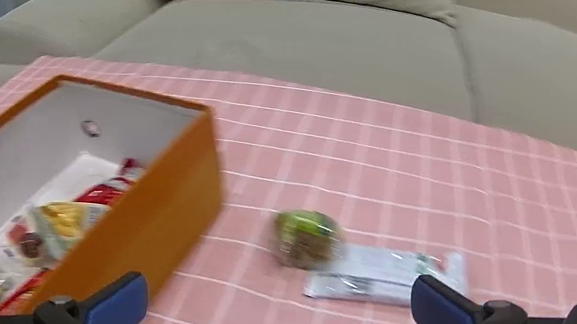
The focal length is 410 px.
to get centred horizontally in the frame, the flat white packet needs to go left.
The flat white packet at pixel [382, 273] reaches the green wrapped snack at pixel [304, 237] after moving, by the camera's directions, 6.8 cm to the left, 3.3 cm up and 0.7 cm back.
